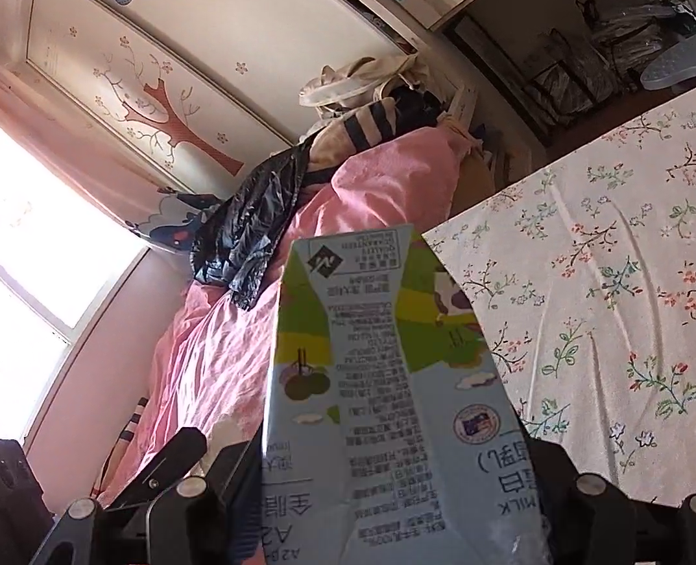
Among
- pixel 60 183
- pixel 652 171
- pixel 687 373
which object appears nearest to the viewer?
pixel 687 373

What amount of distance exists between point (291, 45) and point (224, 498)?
4.475ft

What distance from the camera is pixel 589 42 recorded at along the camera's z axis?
1019 mm

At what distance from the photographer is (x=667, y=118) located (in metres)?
0.243

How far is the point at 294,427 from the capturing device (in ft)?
0.291

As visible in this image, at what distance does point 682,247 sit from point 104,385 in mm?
1708

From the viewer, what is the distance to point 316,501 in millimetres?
74

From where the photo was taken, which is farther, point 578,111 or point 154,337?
point 154,337

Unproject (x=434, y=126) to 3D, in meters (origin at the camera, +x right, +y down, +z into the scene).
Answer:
(0.196, -0.372, 0.876)

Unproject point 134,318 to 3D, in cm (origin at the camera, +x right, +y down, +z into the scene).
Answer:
(-90.3, 13.5, 150.9)

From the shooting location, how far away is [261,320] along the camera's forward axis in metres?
0.654

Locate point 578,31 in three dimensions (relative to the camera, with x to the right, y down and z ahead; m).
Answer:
(0.826, -0.979, 1.102)

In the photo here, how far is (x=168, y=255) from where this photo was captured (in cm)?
161.6

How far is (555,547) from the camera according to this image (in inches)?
2.18

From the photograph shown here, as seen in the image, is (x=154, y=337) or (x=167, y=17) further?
(x=154, y=337)

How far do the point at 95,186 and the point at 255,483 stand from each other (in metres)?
1.696

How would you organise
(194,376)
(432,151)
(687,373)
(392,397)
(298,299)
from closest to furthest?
(392,397) → (298,299) → (687,373) → (432,151) → (194,376)

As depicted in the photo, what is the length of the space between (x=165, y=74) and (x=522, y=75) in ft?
4.575

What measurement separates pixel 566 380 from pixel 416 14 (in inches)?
45.12

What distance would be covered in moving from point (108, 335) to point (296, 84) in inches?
47.43

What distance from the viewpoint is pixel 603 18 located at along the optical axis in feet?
3.131

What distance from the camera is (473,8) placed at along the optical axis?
50.10 inches
